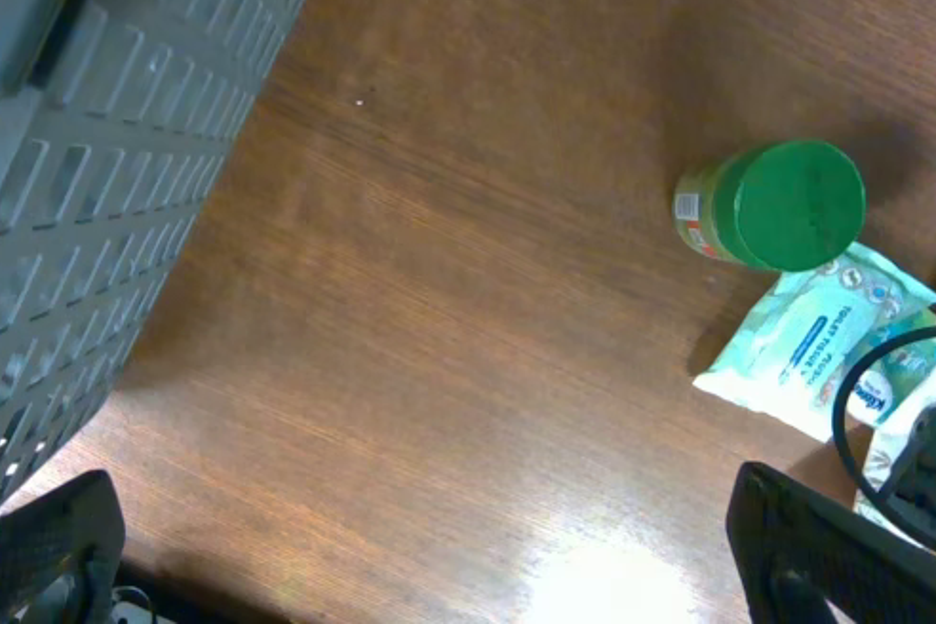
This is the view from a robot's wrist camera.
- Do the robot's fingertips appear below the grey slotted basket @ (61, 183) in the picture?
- Yes.
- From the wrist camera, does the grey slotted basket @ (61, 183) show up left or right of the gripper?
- Left.
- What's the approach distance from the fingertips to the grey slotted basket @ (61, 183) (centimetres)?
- Roughly 11 centimetres.
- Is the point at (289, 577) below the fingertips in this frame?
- Yes.
